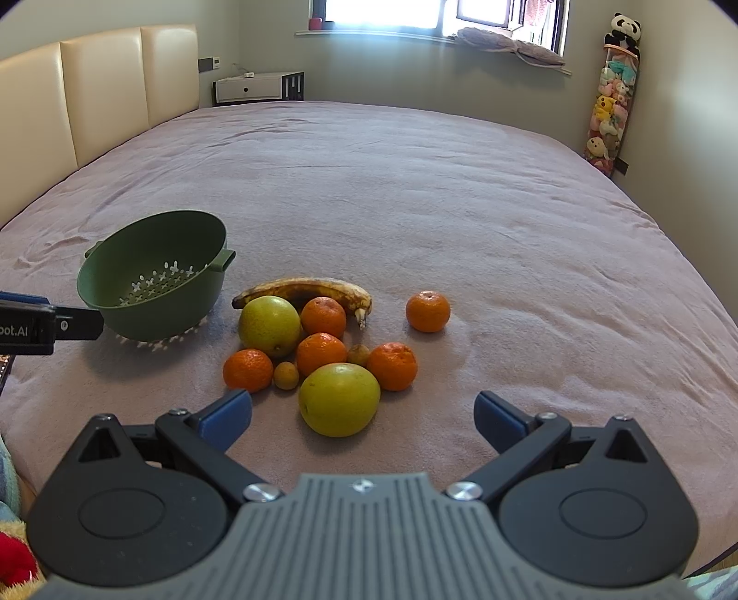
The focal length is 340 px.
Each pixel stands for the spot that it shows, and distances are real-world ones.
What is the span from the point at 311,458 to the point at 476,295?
28.4cm

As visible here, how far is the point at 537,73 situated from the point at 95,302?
260.6 cm

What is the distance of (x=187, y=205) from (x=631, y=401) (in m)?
0.794

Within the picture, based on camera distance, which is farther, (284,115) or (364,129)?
(284,115)

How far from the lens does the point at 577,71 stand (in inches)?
64.14

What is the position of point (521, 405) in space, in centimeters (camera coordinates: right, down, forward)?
(15.4, 9.2, 30.4)

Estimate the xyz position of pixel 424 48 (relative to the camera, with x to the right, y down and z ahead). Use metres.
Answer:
(0.401, -1.720, 1.769)

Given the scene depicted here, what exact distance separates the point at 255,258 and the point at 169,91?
4.886ft

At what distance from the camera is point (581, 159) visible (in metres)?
1.148

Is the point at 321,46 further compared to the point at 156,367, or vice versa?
the point at 321,46

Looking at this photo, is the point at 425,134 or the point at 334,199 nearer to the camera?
the point at 334,199

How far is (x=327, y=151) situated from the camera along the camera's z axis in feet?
2.767

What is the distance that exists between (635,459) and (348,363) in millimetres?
252

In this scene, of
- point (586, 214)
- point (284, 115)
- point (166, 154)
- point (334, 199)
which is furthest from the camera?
point (284, 115)

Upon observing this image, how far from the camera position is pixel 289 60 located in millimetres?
1901

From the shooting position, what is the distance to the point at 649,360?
0.349m

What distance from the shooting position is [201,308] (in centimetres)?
34.3

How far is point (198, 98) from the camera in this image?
4.905 ft

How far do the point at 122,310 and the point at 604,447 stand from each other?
358 mm

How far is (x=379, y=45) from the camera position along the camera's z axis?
179.4cm

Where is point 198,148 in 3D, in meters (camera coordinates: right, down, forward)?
(-0.516, -0.509, 0.910)

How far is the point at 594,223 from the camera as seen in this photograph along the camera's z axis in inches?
25.86

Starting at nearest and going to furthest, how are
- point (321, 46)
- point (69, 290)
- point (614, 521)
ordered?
1. point (614, 521)
2. point (69, 290)
3. point (321, 46)
